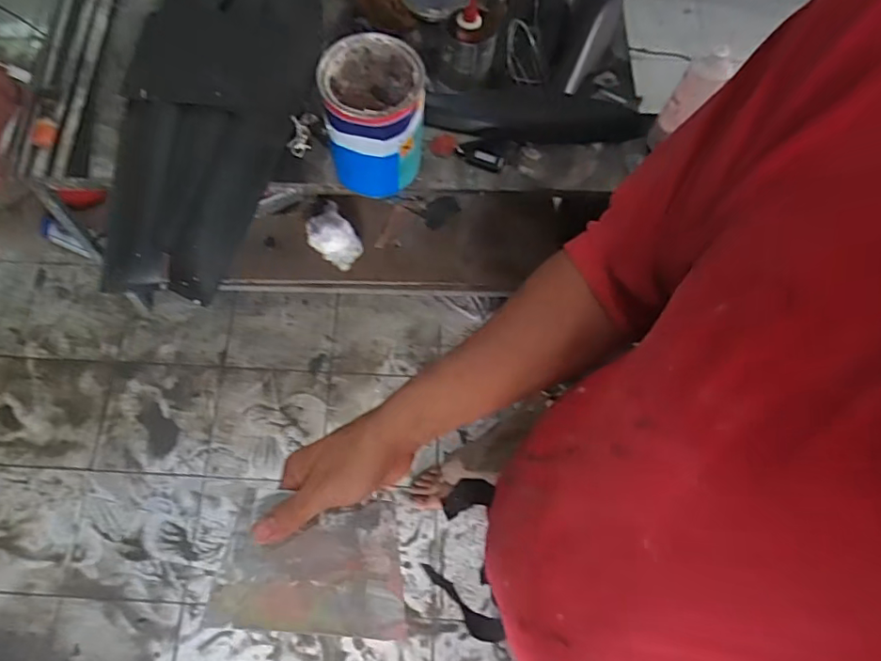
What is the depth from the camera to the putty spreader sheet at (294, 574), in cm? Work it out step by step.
Edge pixels: (206, 608), (405, 607)
Actual span parallel to the image plane ≈ 14.8 cm
Span in pixels = sqrt((405 - 206)^2 + (608 - 607)^2) = 199 px
Focal length ≈ 550 px
Depth = focal length * actual span / span in pixels = 550 * 14.8 / 199 = 40.9 cm
